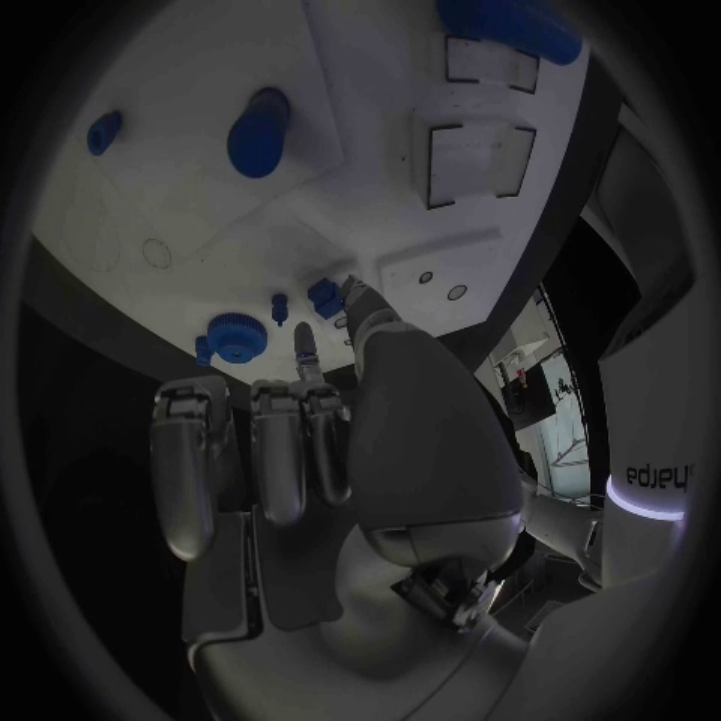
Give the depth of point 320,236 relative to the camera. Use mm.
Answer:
about 132 mm
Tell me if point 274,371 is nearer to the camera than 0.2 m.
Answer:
no
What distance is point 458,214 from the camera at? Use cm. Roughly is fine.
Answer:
about 13 cm
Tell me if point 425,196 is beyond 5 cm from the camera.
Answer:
yes
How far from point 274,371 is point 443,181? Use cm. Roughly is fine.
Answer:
about 27 cm
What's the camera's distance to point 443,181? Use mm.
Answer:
about 90 mm
